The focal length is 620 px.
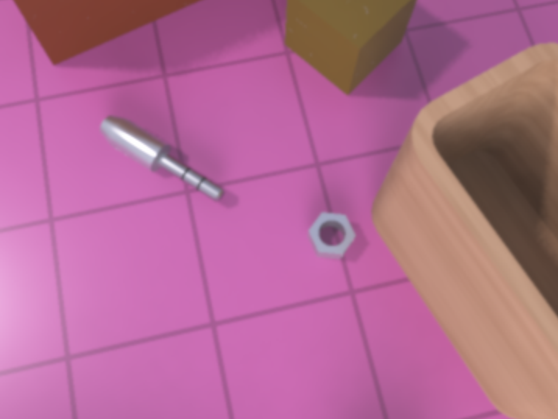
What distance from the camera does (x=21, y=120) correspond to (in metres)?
0.26

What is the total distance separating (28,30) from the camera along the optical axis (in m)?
0.28

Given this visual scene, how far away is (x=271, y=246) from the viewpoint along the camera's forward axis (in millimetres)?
248

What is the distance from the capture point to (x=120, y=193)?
25.4cm

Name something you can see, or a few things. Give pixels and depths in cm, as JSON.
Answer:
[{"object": "plug", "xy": [155, 153], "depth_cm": 24.6}, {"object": "block", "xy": [348, 14], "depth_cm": 23.9}, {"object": "nut", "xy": [337, 223], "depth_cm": 24.6}]

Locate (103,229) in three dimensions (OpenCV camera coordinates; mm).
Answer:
(-70, 8, 249)

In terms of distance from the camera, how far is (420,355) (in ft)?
0.78

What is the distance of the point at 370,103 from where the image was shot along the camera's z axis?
0.27 meters

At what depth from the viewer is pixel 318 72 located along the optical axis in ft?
0.90

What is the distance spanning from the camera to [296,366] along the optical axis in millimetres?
234
